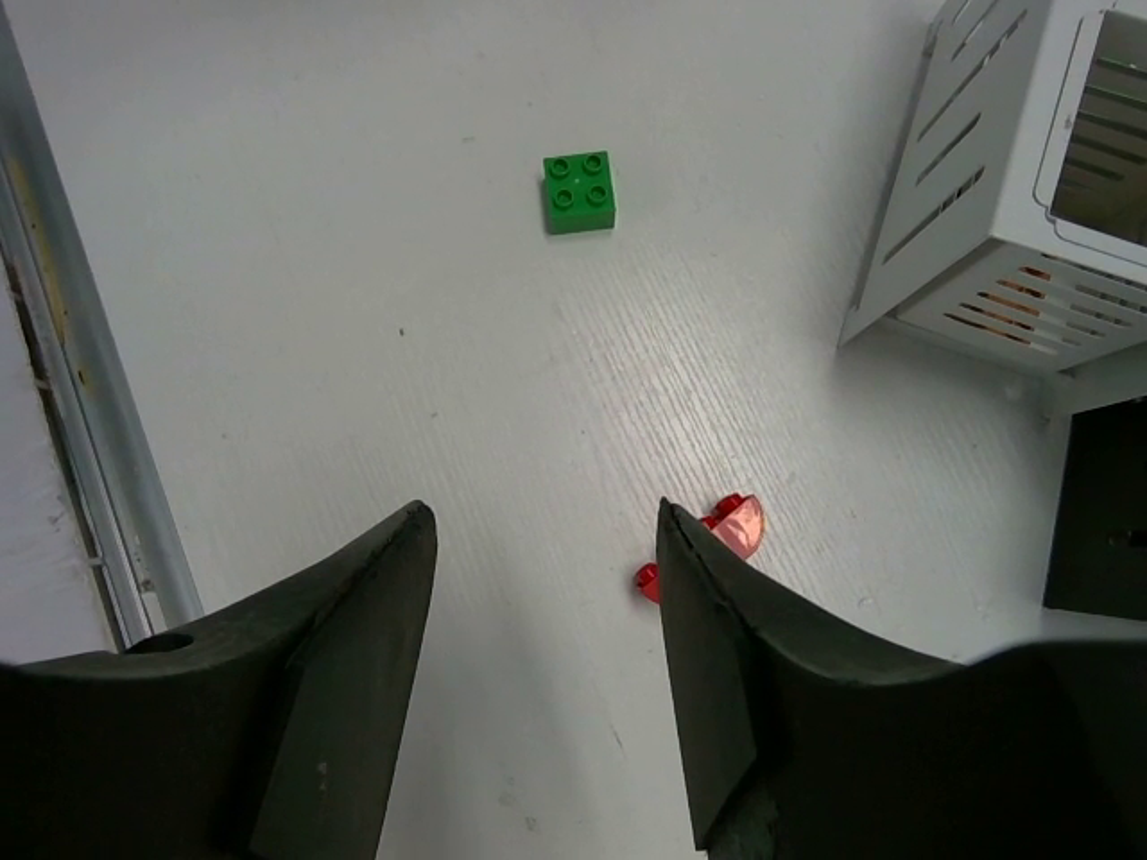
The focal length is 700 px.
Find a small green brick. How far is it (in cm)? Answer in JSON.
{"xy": [579, 183], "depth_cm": 33.6}
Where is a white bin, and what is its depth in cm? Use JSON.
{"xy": [1009, 251], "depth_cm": 21.8}
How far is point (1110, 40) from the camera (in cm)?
23.2
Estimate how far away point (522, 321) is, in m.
0.346
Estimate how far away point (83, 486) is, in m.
0.338
